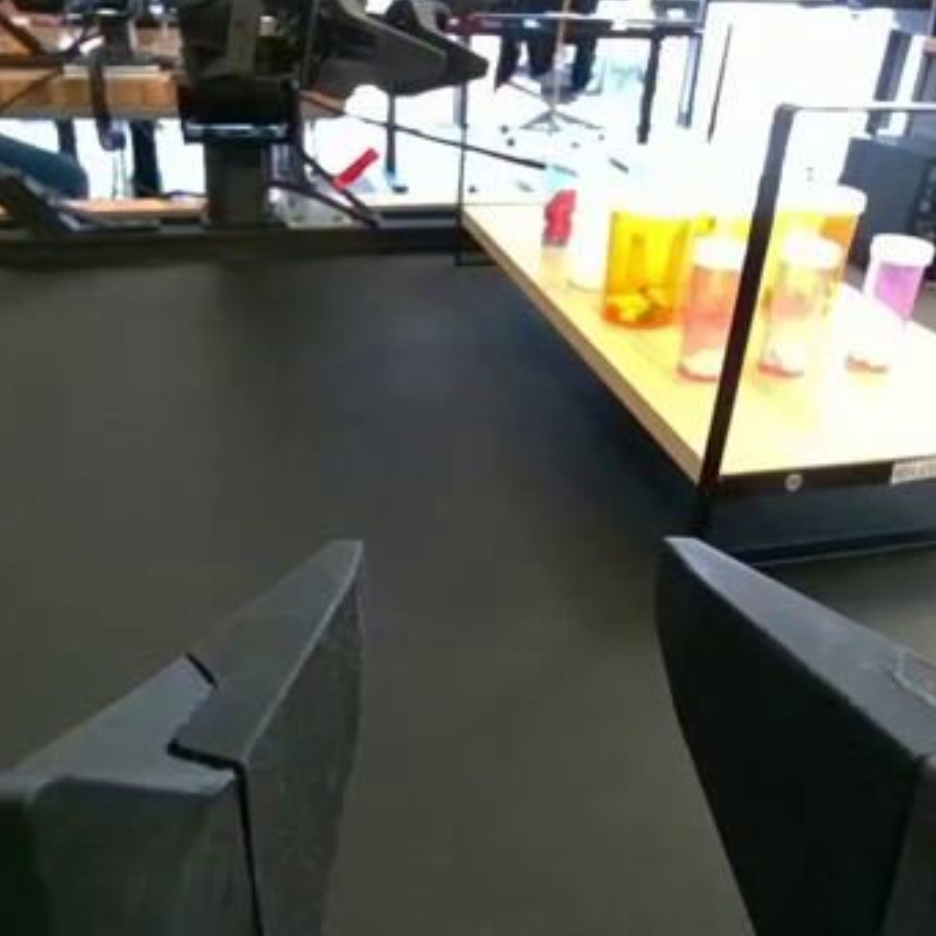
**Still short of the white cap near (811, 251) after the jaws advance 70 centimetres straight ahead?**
no

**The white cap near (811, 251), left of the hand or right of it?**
The white cap near (811, 251)? right.

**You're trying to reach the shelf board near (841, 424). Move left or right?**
For the shelf board near (841, 424), it's right.

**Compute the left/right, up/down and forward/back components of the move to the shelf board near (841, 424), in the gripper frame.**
Move 15.6 centimetres right, 7.1 centimetres down and 26.1 centimetres forward.

